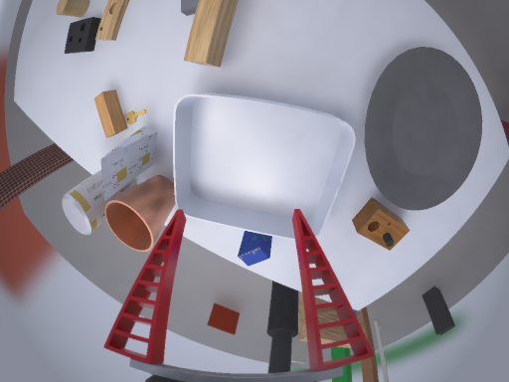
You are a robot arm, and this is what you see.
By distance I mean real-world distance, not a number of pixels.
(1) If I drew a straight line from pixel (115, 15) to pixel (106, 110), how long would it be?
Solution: 5.8 inches
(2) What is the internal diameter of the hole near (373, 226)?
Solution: 0.7 inches
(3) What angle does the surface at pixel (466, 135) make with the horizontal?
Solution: 22°
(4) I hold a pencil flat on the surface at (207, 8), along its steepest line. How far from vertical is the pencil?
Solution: 90°
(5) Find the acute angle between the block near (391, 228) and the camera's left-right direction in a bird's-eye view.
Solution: 27°
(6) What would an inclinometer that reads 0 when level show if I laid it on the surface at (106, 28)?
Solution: 1°
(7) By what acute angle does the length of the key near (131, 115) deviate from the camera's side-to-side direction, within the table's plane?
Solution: 12°
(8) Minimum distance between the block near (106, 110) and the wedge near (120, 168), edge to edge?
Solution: 1.2 inches
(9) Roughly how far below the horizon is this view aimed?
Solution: 60°
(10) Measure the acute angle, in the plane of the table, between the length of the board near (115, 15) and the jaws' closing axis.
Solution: 69°
